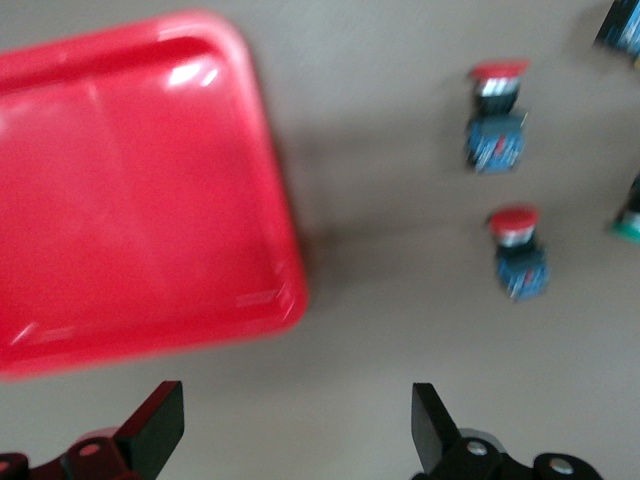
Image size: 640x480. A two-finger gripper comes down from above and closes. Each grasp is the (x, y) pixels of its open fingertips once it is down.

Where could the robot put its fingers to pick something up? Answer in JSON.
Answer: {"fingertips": [[483, 260], [548, 240]]}

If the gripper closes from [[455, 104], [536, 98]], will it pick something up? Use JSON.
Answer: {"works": true}

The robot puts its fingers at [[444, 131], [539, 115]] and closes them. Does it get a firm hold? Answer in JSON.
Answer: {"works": true}

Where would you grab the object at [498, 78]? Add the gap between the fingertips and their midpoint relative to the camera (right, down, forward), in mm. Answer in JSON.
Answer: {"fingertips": [[455, 122], [529, 114]], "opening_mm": 60, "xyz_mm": [137, -102, 312]}

